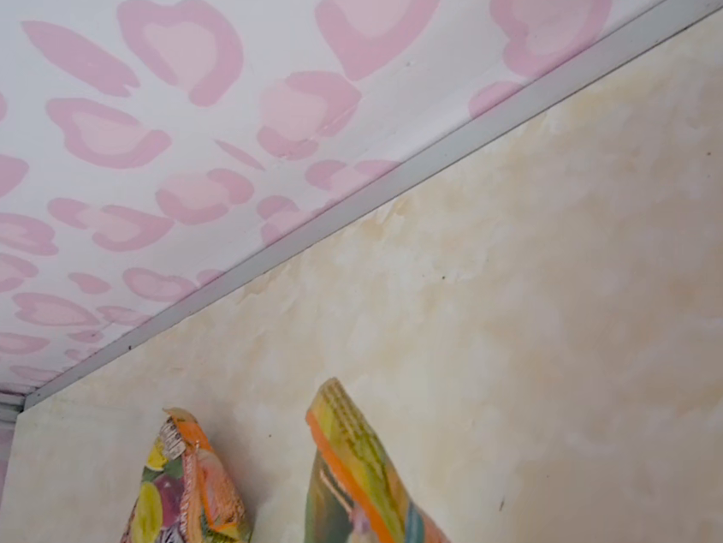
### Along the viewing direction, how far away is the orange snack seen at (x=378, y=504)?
It's about 3.9 in away.

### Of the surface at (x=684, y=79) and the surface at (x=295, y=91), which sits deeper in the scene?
The more distant is the surface at (x=295, y=91).

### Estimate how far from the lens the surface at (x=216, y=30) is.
It's about 11.8 in away.

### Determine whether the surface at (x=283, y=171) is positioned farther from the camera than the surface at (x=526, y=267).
yep

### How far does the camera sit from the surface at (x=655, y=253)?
Maybe 8.9 in.

